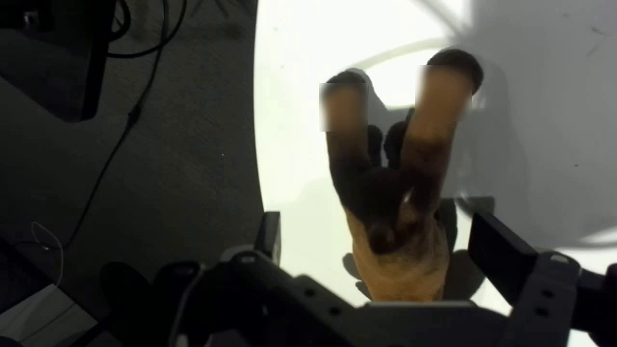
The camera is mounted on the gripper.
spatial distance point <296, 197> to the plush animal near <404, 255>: 129 millimeters.
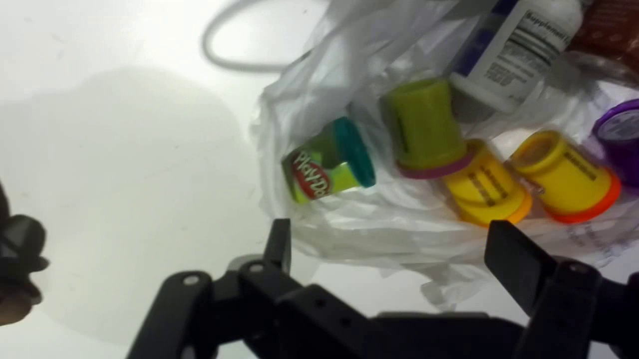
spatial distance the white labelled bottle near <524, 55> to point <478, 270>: 146 millimeters.
